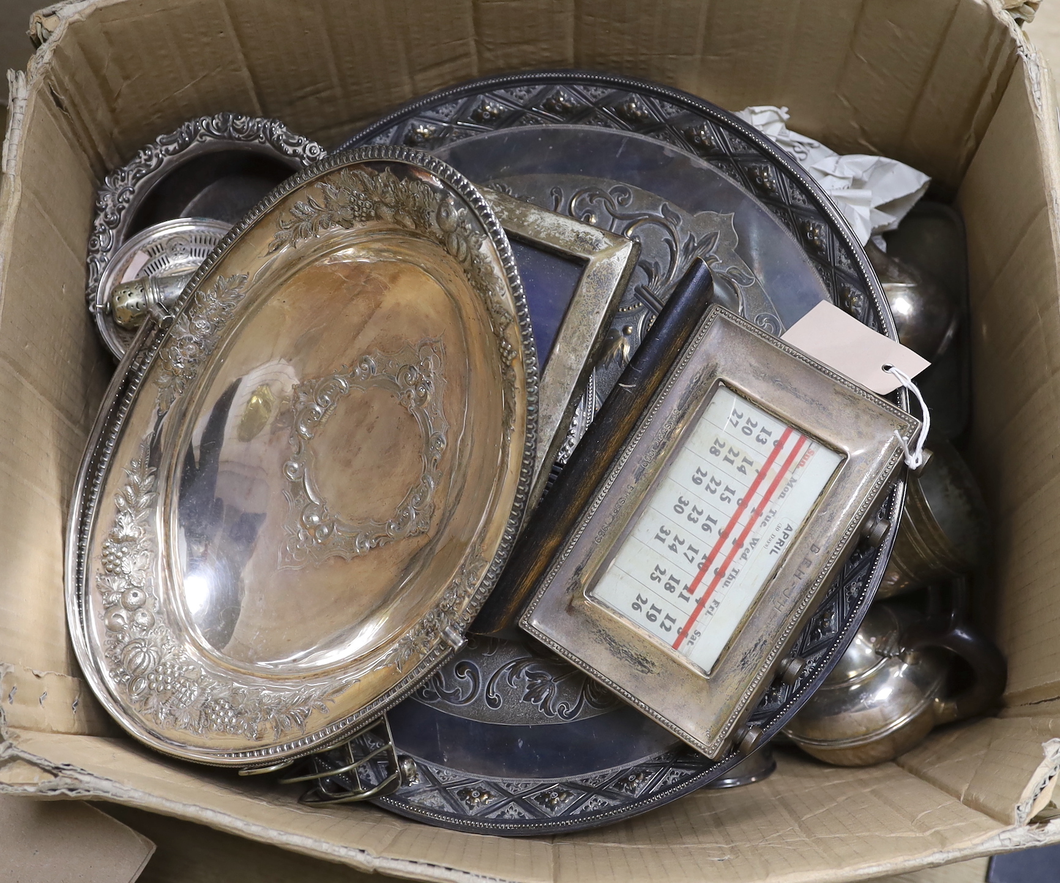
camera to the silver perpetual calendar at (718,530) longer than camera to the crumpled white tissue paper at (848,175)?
No.
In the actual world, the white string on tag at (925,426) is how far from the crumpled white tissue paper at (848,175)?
200 mm.
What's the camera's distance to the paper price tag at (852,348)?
604 mm.
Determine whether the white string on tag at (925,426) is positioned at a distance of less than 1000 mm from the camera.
Yes.
